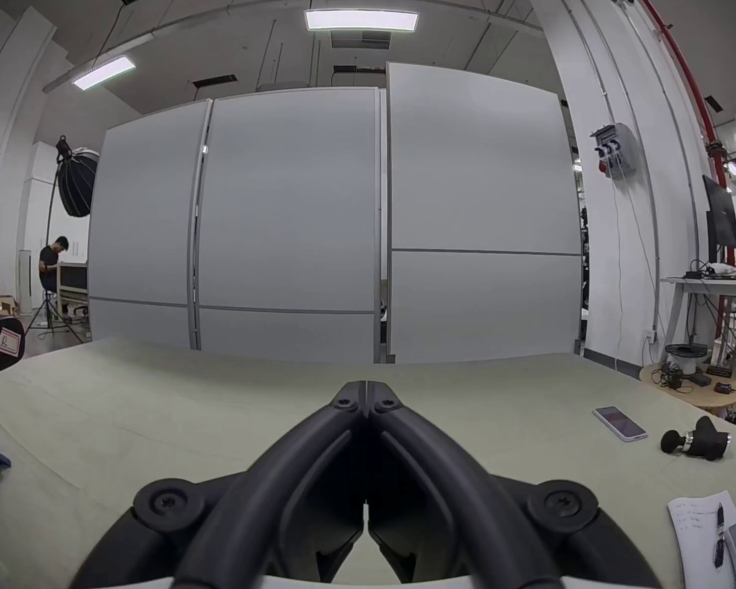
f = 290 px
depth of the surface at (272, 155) Approx. 1.33 m.
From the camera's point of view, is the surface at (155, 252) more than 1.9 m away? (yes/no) No.
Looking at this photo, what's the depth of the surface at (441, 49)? Approx. 4.48 m.
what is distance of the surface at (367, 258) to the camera Approx. 1.38 m.
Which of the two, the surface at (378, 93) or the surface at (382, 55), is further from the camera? The surface at (382, 55).
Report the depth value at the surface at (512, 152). Approx. 1.35 m.
